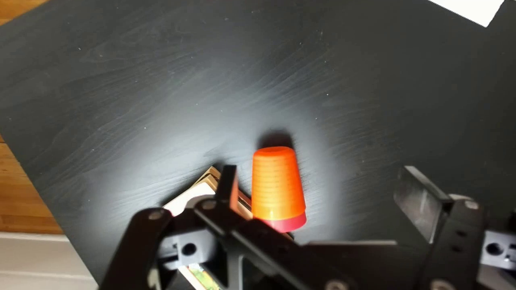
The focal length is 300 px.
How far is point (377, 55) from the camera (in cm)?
39.3
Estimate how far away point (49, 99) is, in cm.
42.8
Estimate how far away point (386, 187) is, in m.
0.44
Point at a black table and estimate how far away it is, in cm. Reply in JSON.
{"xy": [121, 88], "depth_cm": 41.9}
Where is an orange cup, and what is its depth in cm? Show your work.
Pixel: (278, 183)
Endpoints: (251, 191), (302, 188)
Size in pixels = sqrt((302 - 251)**2 + (191 - 188)**2) = 51 px
Real size ~ 6.7 cm
Depth = focal length * real size / size in pixels = 300 * 6.7 / 51 = 39.4 cm
